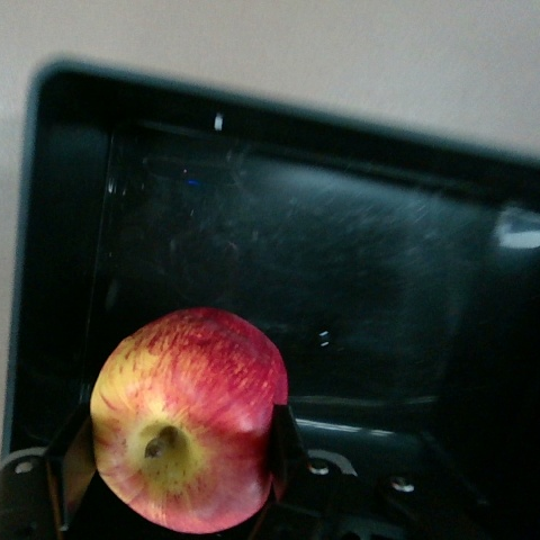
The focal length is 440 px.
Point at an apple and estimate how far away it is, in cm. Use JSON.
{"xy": [186, 393], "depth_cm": 12.7}
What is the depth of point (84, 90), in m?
0.178
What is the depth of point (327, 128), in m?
0.172
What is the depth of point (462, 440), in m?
0.301
